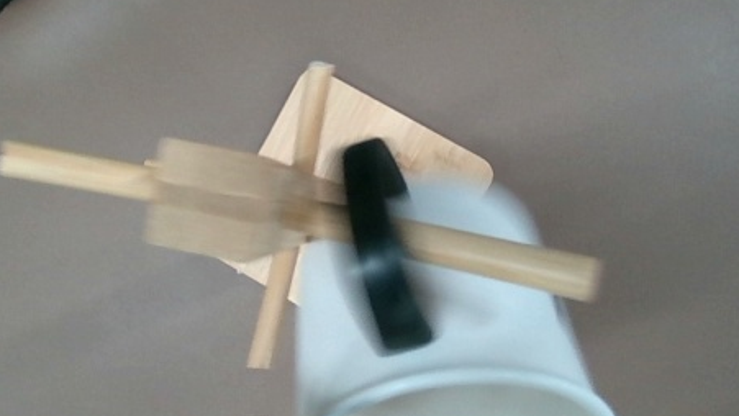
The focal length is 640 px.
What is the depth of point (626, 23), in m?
0.458
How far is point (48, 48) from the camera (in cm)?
50.2
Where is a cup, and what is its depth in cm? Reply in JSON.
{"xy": [489, 415], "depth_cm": 22.9}
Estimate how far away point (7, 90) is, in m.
0.506
